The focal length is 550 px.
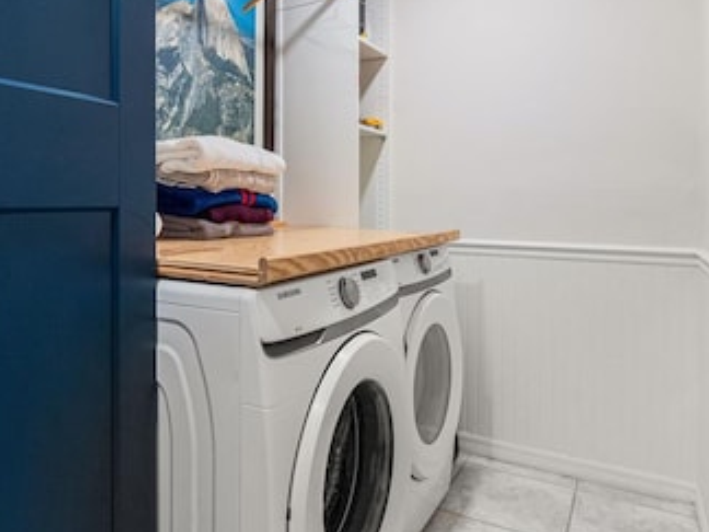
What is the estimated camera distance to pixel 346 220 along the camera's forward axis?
2.23 m

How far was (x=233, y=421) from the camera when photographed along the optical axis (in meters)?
0.97

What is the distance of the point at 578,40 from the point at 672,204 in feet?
2.30

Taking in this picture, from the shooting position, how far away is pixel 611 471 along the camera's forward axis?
2.28 metres

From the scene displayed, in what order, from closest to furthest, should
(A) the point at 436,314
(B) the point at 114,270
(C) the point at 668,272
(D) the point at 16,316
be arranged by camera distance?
1. (D) the point at 16,316
2. (B) the point at 114,270
3. (A) the point at 436,314
4. (C) the point at 668,272

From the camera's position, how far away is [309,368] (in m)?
1.06

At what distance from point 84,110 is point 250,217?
2.91 feet

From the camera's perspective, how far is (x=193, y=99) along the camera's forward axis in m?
1.83

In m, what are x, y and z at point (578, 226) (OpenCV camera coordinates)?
(0.85, -0.17, 2.24)

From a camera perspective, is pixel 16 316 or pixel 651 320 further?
pixel 651 320

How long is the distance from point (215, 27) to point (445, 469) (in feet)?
5.76

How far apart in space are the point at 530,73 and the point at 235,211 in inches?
54.4

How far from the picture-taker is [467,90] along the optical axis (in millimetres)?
2331

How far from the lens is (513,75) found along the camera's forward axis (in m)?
2.25

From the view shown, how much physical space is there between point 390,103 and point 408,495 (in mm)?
1615

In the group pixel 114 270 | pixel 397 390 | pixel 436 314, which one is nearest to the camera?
pixel 114 270

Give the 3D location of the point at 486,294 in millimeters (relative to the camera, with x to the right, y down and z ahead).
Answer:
(528, 101, 2391)

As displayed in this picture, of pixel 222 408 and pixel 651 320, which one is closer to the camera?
pixel 222 408

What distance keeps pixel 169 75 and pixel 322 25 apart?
0.74 metres

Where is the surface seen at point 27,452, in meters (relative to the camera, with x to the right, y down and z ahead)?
(-0.46, 0.26, 0.75)

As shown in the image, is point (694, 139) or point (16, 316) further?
point (694, 139)

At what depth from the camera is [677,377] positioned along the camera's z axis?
2.17 meters

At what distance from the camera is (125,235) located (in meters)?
0.88
